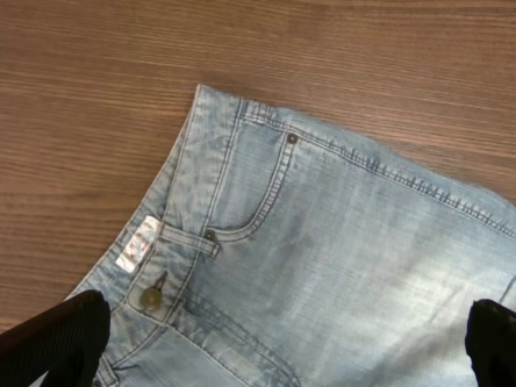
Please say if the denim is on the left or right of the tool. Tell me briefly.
Right, I think.
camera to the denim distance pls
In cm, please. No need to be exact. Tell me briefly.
Its depth is about 35 cm.
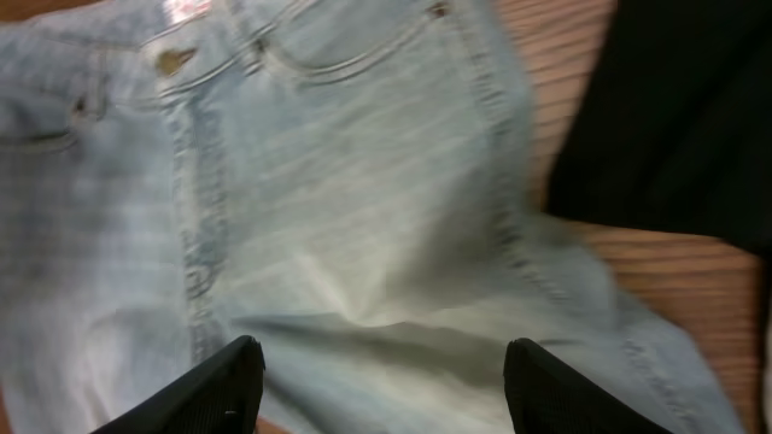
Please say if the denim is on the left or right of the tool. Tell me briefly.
Left, I think.
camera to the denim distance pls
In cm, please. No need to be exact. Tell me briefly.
Its depth is about 27 cm.
